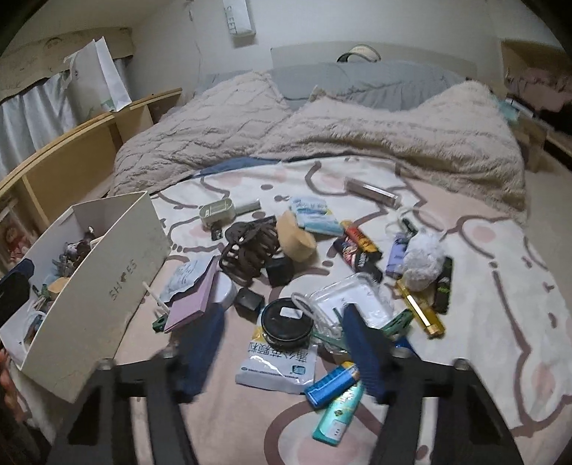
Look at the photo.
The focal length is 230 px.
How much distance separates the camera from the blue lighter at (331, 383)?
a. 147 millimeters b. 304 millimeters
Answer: a. 147 millimeters
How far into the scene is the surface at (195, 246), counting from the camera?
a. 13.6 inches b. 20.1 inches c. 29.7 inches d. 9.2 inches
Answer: a. 13.6 inches
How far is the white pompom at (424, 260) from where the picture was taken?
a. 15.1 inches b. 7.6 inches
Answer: b. 7.6 inches
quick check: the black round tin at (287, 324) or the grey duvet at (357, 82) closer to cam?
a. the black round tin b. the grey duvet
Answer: a. the black round tin
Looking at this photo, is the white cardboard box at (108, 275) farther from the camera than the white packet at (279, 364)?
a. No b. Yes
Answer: b. Yes
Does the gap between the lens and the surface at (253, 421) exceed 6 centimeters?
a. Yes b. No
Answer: a. Yes
